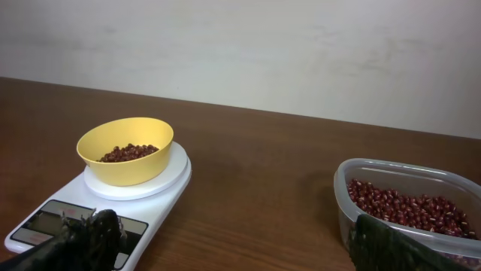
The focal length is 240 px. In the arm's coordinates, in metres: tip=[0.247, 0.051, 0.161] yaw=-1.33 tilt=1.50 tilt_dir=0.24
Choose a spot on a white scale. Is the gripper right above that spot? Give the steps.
White scale: at (140, 202)
Going straight down, the gripper lands: below the image
Error right in the image ~ -0.120 m
Error up in the image ~ 0.161 m
Image right, in the arm's axes = (cos(yaw), sin(yaw)) = (cos(-1.33), sin(-1.33)) = (0.238, -0.971)
Image up, in the arm's axes = (-sin(yaw), cos(yaw)) = (0.971, 0.238)
Move = error right * image right + error up * image up = -0.120 * (0.238, -0.971) + 0.161 * (0.971, 0.238) = (0.128, 0.155) m
Goal = tip + move = (0.247, 0.051) + (0.128, 0.155) = (0.375, 0.206) m
Length of the move = sqrt(0.128**2 + 0.155**2) = 0.201 m
Lined up (within 0.02 m)? 0.201 >= 0.02, so no
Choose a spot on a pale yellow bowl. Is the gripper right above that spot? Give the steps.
Pale yellow bowl: at (139, 131)
Going straight down, the gripper lands: below the image
Error right in the image ~ -0.152 m
Error up in the image ~ 0.268 m
Image right, in the arm's axes = (cos(yaw), sin(yaw)) = (cos(-1.33), sin(-1.33)) = (0.238, -0.971)
Image up, in the arm's axes = (-sin(yaw), cos(yaw)) = (0.971, 0.238)
Move = error right * image right + error up * image up = -0.152 * (0.238, -0.971) + 0.268 * (0.971, 0.238) = (0.224, 0.211) m
Goal = tip + move = (0.247, 0.051) + (0.224, 0.211) = (0.471, 0.262) m
Length of the move = sqrt(0.224**2 + 0.211**2) = 0.308 m
Lined up (within 0.02 m)? 0.308 >= 0.02, so no
